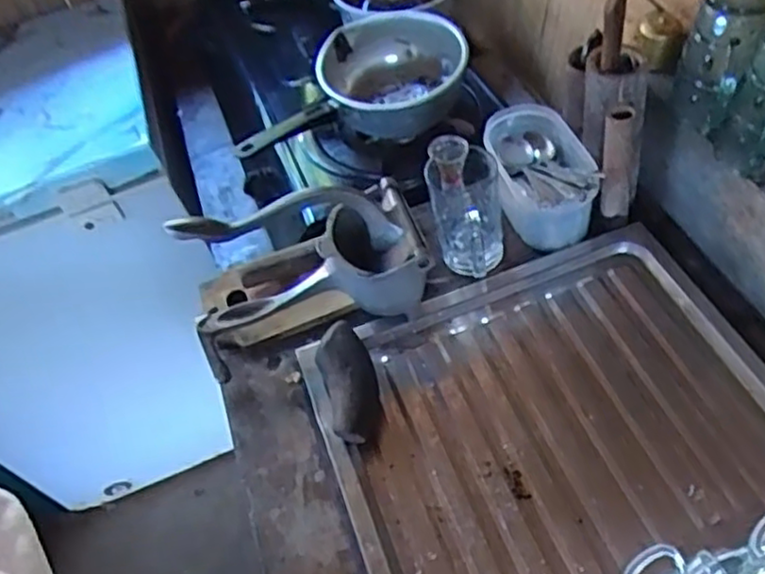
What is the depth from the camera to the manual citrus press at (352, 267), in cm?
66.9
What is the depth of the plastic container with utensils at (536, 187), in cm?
78.1
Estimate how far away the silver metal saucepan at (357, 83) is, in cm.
91.8
